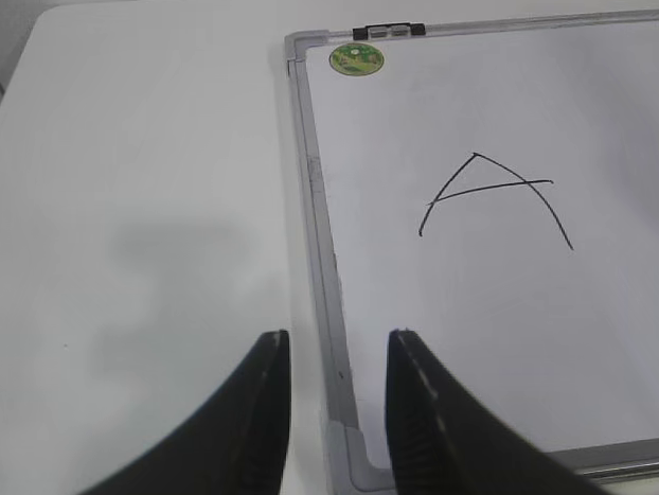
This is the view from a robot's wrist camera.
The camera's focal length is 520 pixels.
### From the camera, how far is the point at (163, 184)?
0.418 m.

### How much distance separates the camera from the point at (590, 191)?
0.412 m.

### Given the point at (646, 252) and the point at (40, 35), return the one farther from the camera.
The point at (40, 35).

